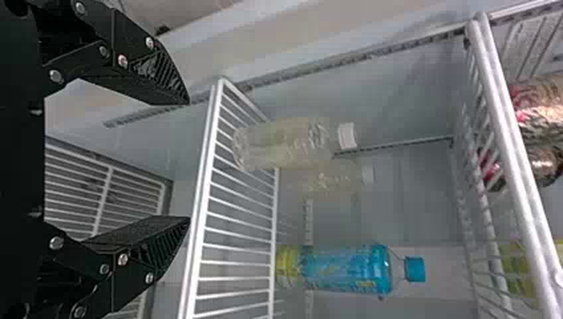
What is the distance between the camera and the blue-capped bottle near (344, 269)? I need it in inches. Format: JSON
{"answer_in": 15.0}
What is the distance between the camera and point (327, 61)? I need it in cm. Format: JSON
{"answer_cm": 34.7}
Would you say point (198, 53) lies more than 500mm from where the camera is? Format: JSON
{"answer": false}
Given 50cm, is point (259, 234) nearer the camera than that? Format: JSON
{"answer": true}
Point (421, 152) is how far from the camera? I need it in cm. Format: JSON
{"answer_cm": 56.2}
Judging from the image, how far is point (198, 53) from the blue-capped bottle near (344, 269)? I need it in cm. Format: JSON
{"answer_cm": 32.9}
